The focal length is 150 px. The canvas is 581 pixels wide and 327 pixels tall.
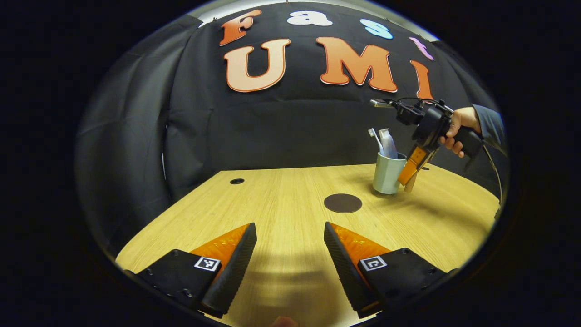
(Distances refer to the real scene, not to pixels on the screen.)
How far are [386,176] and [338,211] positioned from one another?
17.6 centimetres

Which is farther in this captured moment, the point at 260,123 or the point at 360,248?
the point at 260,123

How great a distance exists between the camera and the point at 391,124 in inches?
22.31

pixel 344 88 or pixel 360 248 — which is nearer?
pixel 360 248

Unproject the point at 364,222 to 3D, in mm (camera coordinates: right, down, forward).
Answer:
(167, 142, 274)

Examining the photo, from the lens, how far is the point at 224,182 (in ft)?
1.79

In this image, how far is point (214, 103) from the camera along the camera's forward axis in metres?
0.57

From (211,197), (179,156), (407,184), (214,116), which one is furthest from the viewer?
(214,116)

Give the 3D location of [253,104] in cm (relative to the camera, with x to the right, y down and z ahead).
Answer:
(-16.2, -31.2, 57.0)

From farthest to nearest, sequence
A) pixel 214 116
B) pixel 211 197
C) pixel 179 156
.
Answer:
1. pixel 214 116
2. pixel 179 156
3. pixel 211 197

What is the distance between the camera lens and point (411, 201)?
0.31 m

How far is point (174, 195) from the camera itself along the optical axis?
47.1 centimetres

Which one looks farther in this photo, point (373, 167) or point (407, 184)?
point (373, 167)

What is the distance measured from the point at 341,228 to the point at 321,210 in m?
0.22

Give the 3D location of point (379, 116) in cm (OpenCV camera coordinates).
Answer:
(42.5, -26.9, 55.9)

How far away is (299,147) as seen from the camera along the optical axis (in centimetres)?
63.4

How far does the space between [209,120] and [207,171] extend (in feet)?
0.95

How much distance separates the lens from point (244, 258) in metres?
0.10

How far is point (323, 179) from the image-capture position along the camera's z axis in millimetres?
534

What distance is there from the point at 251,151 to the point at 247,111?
0.20 m

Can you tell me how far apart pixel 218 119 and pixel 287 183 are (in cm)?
46.7

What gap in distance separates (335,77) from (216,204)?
0.71 meters

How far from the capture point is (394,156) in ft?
1.14
